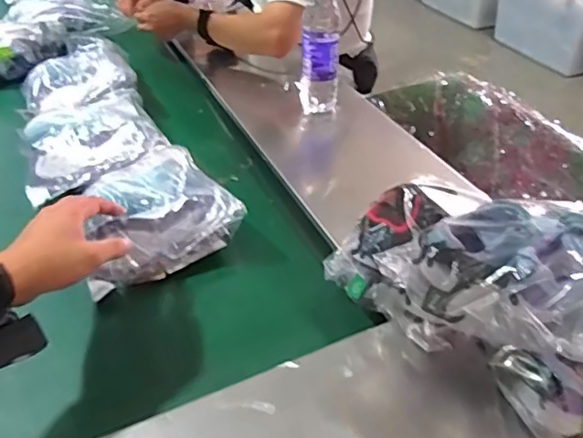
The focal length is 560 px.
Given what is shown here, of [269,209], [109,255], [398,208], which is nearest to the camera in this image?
[109,255]

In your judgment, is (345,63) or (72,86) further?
(345,63)

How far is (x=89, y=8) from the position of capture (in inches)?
49.49

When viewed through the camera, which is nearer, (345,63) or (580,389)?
(580,389)

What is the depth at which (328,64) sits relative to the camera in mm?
944

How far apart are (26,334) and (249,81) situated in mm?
714

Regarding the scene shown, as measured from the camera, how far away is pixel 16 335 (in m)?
0.49

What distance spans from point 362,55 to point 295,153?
16.74 inches

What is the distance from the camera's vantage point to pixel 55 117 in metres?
0.87

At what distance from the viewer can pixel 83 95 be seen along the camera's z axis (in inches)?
38.40

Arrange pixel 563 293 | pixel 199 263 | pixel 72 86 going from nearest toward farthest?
pixel 563 293 < pixel 199 263 < pixel 72 86

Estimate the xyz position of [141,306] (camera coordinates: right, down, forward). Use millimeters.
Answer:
(-173, 100, 668)

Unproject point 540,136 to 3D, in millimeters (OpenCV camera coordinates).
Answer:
(523, -173, 1128)

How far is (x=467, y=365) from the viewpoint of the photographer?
63.0 cm

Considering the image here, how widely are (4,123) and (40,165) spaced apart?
254 millimetres

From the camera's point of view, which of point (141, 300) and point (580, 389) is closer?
point (580, 389)

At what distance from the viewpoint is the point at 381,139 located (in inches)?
37.07

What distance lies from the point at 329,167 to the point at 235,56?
371 millimetres

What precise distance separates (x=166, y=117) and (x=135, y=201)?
0.40 m

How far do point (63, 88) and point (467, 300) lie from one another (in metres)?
0.79

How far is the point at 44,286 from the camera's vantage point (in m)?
0.52

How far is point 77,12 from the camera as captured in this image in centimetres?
124.2

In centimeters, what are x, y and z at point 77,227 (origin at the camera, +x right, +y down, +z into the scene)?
(-20.5, 0.7, 55.5)
